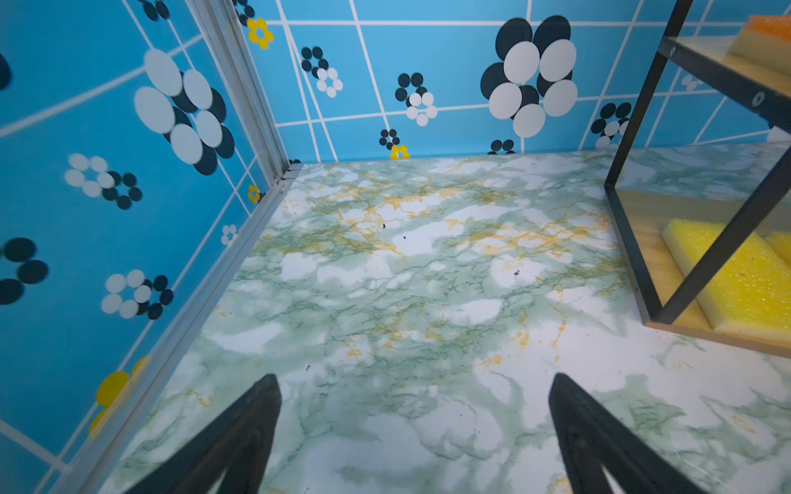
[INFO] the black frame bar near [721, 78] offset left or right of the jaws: right: 8.6 inches
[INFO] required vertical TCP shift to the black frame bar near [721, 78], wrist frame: up: 3.5 inches
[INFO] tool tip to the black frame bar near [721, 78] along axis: 6.0 inches
